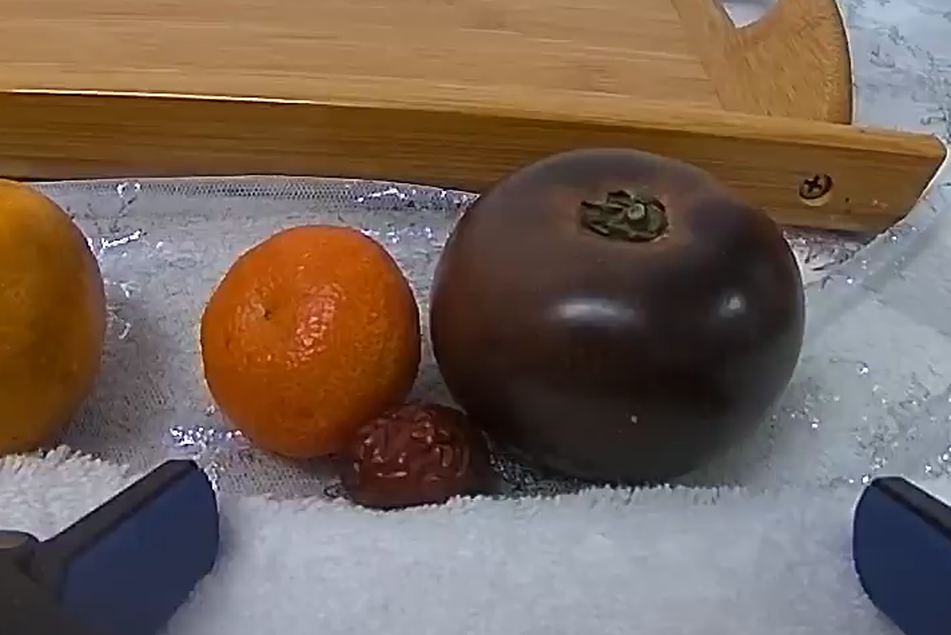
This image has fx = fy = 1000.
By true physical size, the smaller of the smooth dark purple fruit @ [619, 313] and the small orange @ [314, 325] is the small orange.
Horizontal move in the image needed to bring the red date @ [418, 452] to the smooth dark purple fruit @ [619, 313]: right.
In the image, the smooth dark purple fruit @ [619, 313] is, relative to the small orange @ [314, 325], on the right.
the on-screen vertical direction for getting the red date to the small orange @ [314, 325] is up
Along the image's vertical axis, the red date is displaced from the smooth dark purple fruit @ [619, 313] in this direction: down.
